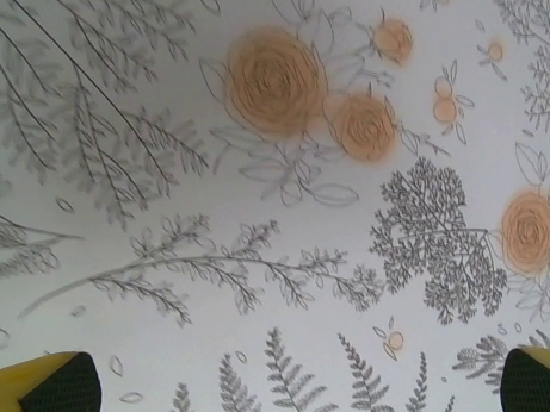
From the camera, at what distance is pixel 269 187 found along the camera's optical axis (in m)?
0.172

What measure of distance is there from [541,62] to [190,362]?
0.214 meters

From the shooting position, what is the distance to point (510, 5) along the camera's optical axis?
21.6 centimetres

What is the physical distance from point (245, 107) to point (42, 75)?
0.066m

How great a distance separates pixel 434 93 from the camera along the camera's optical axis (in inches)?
7.88

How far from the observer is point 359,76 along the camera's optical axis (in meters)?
0.186

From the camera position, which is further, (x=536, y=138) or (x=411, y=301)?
(x=536, y=138)

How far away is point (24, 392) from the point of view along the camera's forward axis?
75 millimetres

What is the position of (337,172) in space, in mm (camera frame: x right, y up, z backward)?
(25, 13, -183)

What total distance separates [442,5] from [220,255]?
5.72 inches

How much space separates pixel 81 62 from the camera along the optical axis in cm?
14.8

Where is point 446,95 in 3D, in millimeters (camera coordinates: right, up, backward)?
(76, 49, -202)

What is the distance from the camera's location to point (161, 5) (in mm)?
157

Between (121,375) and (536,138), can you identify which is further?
(536,138)

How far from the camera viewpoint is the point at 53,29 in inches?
5.71

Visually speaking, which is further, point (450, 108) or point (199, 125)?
point (450, 108)

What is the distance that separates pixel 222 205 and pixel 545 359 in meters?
0.112

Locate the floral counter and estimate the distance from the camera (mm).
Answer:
(84, 297), 150 mm
